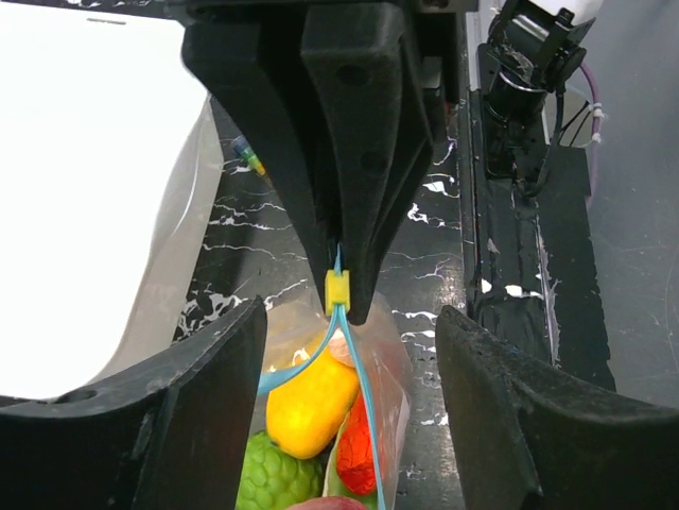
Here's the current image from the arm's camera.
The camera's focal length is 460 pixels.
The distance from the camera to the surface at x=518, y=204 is 48.6 cm.
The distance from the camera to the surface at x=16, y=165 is 34.3 cm.
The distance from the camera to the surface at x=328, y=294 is 16.3 cm.
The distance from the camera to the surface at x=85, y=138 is 35.1 cm.
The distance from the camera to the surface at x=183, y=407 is 8.0 cm.
